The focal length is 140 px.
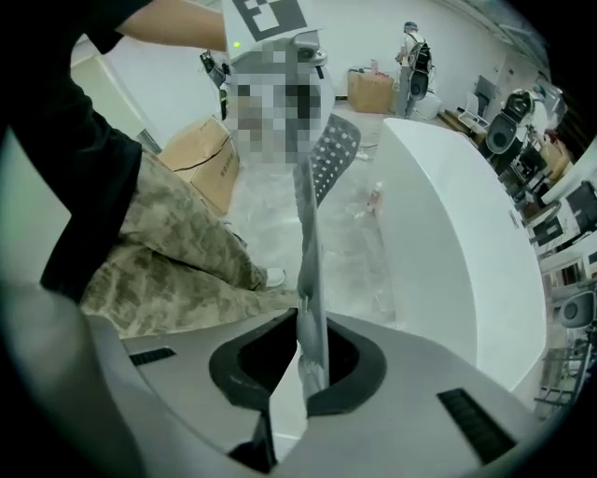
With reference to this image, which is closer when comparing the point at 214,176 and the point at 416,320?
the point at 416,320

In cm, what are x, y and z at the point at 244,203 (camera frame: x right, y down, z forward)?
(-51.1, -31.2, 123.1)

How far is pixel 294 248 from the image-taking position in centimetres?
97.8

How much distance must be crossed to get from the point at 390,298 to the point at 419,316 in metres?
0.266

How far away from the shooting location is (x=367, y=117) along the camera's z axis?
5.893ft

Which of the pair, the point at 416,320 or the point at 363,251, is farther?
the point at 363,251

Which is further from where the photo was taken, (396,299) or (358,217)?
(358,217)

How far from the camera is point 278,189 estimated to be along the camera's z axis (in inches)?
49.20

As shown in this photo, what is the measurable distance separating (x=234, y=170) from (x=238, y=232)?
77.9 centimetres

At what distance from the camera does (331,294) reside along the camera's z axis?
0.814 m

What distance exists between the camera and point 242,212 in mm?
1192

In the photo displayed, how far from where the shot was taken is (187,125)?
991 mm

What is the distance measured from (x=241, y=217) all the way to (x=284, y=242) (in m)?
0.478

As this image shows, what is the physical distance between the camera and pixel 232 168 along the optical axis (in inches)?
52.41

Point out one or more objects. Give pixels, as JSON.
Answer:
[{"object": "mat", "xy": [313, 214]}, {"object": "tub", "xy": [457, 243]}]

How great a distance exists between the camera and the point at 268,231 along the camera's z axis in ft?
3.512

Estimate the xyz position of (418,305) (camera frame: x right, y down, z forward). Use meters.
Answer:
(0.541, 0.312, 0.498)

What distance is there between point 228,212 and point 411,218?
1372 millimetres
